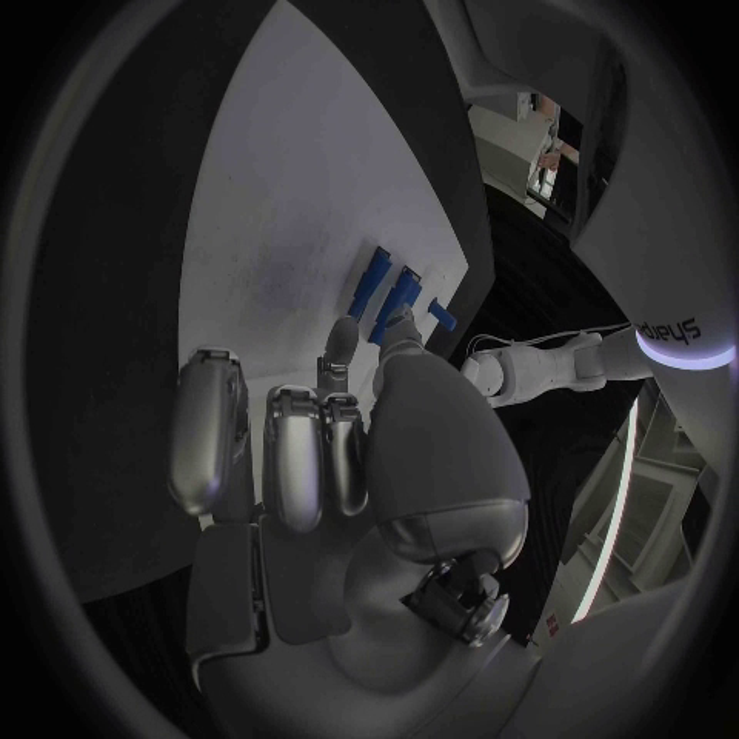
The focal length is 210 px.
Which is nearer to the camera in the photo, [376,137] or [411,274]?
[376,137]

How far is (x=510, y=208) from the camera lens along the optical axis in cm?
102.0

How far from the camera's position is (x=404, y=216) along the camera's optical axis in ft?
0.516

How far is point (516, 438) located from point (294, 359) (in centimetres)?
115.6

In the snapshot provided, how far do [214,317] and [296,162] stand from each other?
0.262ft

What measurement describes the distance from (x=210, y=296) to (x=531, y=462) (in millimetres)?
1329

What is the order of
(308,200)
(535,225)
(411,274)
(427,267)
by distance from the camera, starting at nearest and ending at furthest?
1. (308,200)
2. (411,274)
3. (427,267)
4. (535,225)

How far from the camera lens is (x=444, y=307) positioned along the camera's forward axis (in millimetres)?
352

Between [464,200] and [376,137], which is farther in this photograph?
[464,200]

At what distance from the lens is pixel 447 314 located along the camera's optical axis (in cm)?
27.0

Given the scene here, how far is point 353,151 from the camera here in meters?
0.097

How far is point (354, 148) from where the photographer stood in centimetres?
9.7

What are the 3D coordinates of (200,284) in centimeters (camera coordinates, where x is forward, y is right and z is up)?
(8.2, -8.2, 3.4)

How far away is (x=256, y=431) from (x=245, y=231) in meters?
0.129

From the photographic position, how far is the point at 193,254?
0.072 meters

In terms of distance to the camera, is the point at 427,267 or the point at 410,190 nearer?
the point at 410,190

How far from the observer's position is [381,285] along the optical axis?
0.170m

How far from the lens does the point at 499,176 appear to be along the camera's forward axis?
38.28 inches

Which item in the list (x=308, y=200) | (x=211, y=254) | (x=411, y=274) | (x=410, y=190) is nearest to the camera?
(x=211, y=254)

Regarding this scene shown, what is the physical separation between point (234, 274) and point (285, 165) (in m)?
0.052

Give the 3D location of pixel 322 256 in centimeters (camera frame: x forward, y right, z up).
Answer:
(12.9, -2.8, 6.0)

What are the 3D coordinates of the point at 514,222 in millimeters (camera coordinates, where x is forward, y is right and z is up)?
(1024, 994, 774)

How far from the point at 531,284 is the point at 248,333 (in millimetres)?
1518
